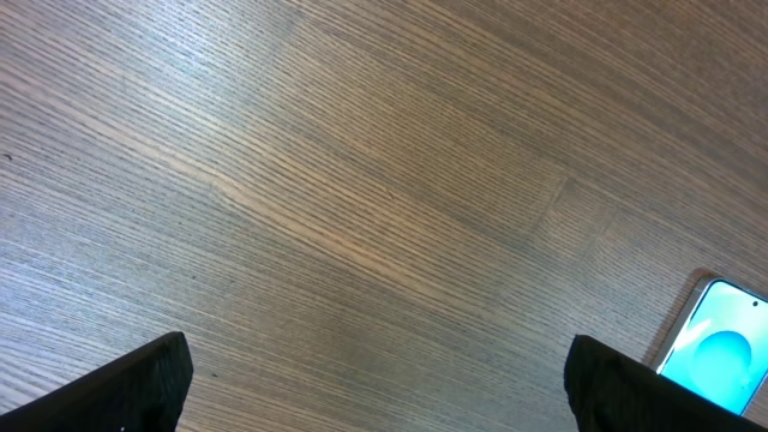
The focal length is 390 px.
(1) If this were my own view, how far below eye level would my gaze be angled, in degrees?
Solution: About 79°
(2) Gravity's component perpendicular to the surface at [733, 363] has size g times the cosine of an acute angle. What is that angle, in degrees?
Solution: About 2°
